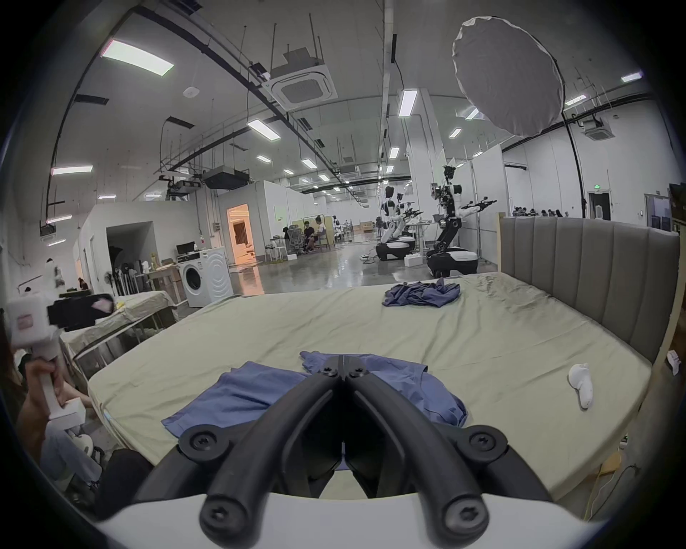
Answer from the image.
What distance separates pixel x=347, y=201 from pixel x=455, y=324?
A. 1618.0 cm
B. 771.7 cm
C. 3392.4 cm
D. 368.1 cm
B. 771.7 cm

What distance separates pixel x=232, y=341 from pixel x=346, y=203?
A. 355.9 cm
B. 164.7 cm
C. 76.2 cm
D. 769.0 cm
D. 769.0 cm

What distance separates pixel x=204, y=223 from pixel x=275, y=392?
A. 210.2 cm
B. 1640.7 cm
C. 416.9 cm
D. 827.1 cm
D. 827.1 cm

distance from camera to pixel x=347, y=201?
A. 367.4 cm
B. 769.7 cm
B. 769.7 cm

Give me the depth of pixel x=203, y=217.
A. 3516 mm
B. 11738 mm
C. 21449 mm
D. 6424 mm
D. 6424 mm

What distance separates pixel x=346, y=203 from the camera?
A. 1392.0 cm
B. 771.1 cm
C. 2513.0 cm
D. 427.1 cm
B. 771.1 cm

